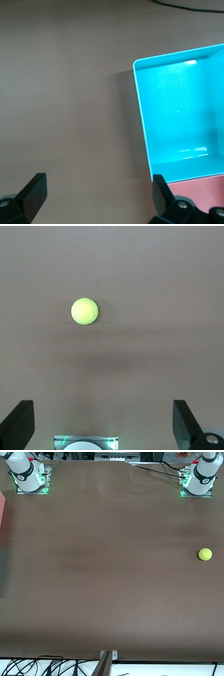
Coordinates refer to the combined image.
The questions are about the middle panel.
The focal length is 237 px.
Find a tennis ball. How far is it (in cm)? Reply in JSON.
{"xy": [85, 311], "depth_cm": 57.4}
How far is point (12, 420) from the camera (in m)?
0.123
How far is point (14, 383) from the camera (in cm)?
66.7
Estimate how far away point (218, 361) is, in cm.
64.6
